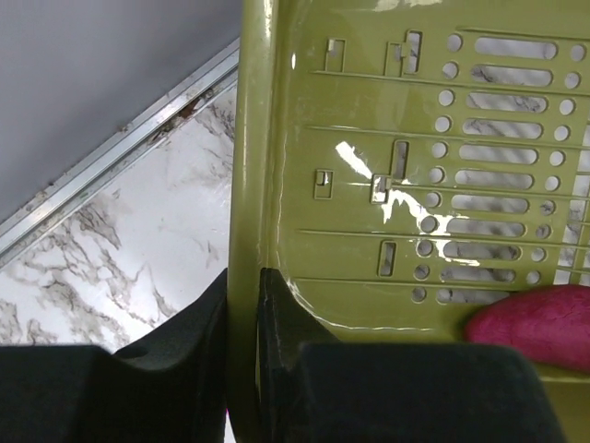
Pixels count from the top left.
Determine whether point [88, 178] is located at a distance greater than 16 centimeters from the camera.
Yes.
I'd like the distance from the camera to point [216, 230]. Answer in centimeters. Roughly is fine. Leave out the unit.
29
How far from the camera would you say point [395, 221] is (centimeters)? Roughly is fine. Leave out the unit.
24
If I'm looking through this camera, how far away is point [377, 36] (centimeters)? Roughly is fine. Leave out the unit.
22
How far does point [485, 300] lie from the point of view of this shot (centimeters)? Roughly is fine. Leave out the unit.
26
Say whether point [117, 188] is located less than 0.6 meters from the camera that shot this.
Yes.
